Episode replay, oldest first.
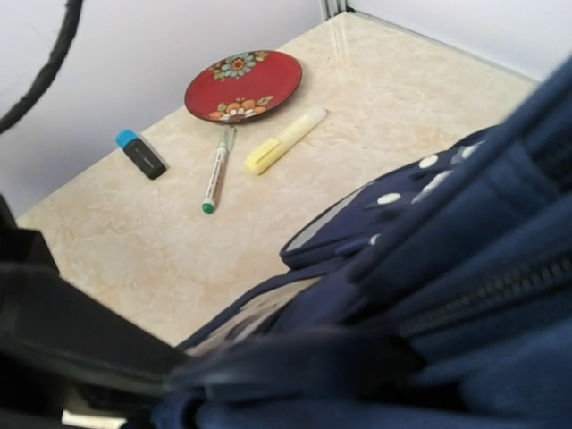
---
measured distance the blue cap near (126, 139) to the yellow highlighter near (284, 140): 8.4 in
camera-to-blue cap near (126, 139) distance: 22.3 in
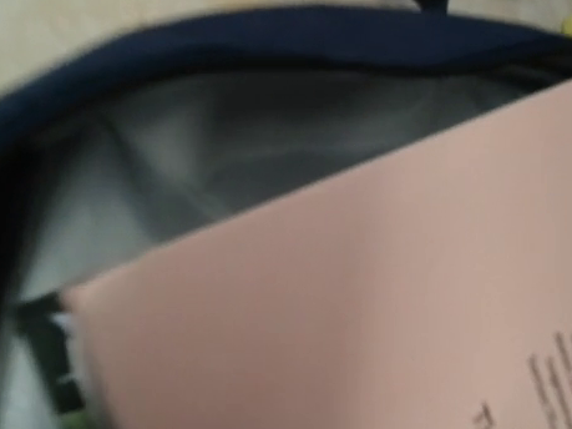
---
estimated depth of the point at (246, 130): 8.3 in
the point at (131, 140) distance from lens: 7.7 in
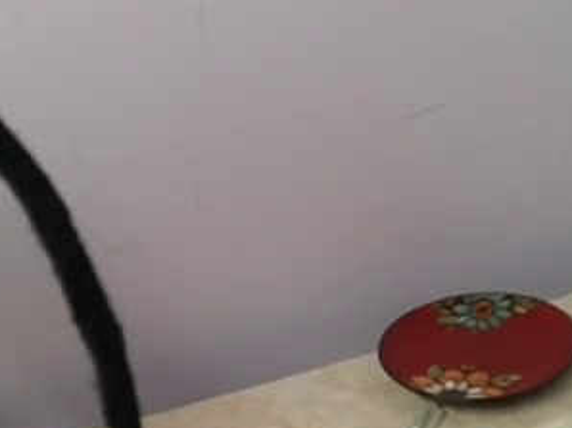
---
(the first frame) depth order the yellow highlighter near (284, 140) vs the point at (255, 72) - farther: the point at (255, 72)
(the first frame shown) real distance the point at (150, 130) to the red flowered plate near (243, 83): 5.5 in
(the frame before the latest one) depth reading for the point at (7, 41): 7.2 in
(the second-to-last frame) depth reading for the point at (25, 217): 6.8 in
